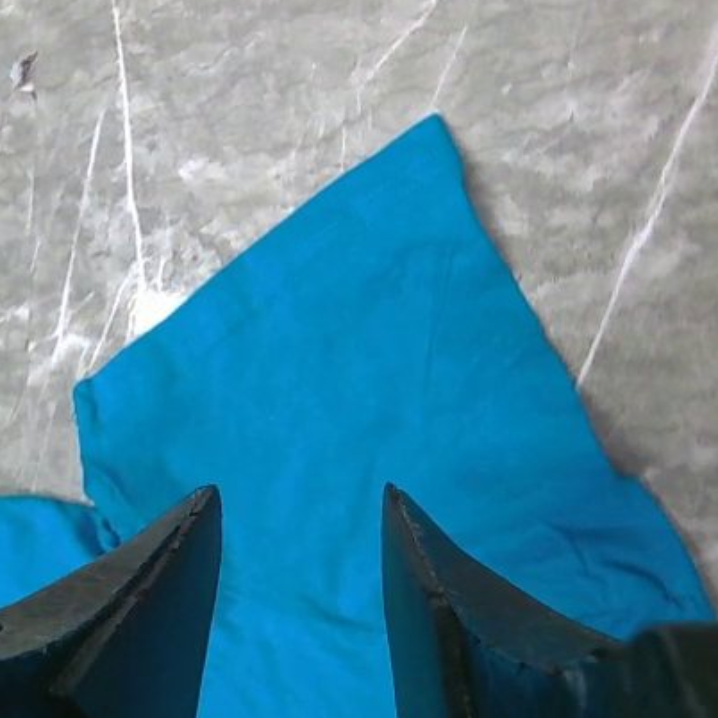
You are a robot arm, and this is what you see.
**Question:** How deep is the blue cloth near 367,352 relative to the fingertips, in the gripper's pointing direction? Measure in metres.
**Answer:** Estimated 0.090 metres.

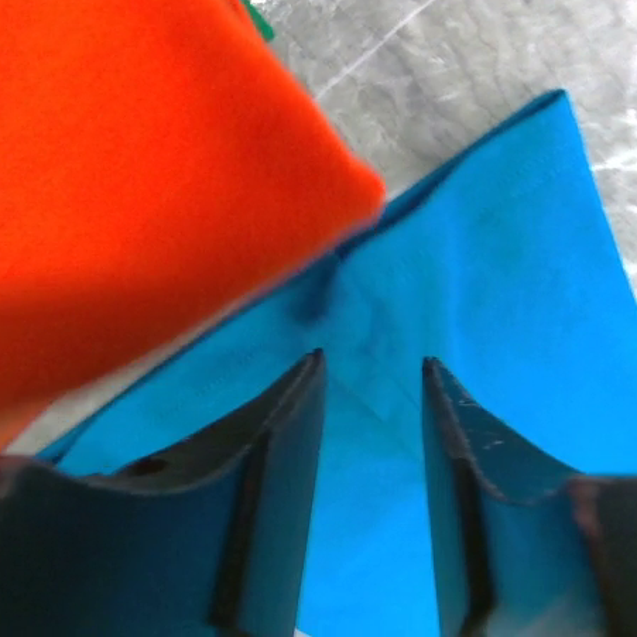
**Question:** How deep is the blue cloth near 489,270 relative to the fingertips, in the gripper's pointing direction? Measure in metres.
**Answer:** Estimated 0.057 metres.

